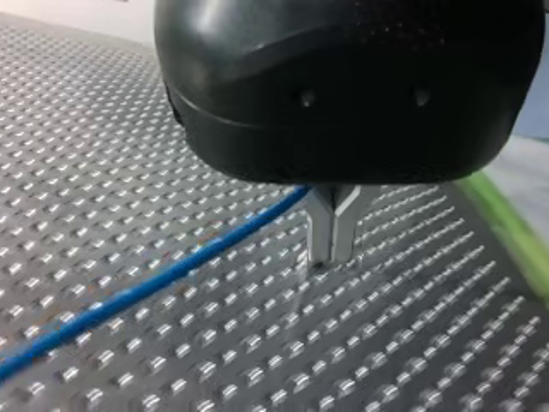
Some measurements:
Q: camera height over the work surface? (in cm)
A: It's 15.8 cm up.
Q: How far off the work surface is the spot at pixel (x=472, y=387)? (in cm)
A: It's 0.0 cm up.
